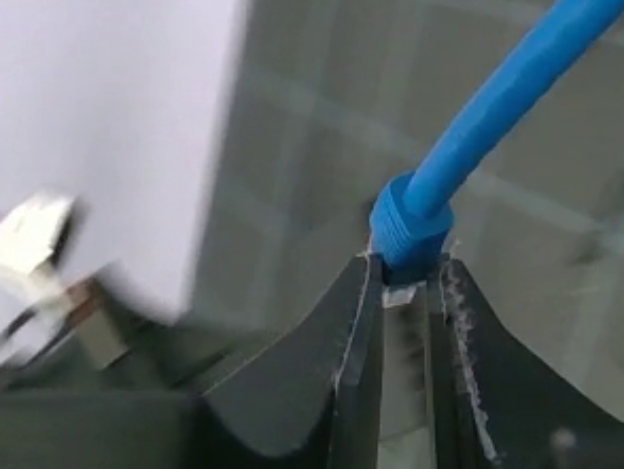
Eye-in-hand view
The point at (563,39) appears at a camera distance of 9.5 centimetres.
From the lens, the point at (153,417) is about 3.6 centimetres away.
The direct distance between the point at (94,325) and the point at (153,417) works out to 46.8 centimetres.
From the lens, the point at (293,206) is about 67.6 centimetres away.
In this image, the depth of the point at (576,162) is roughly 45.8 centimetres.
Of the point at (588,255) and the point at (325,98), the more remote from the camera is the point at (325,98).
